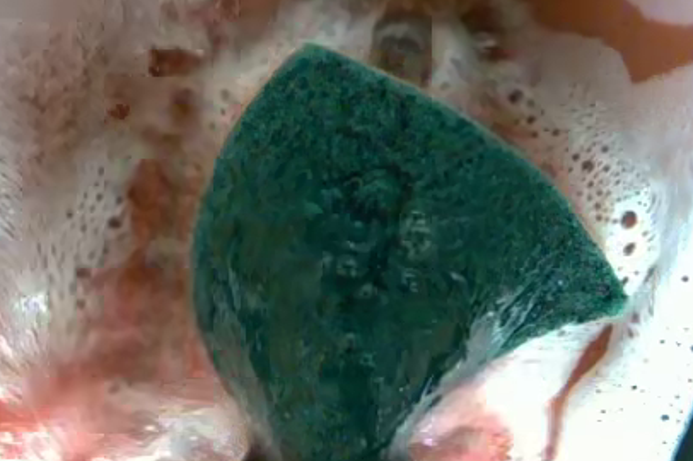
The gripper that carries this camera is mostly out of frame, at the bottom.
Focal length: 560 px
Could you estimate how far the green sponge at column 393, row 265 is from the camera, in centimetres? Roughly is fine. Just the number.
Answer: 7
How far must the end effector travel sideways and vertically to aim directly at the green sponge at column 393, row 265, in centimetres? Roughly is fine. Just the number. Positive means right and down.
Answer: [1, -4]
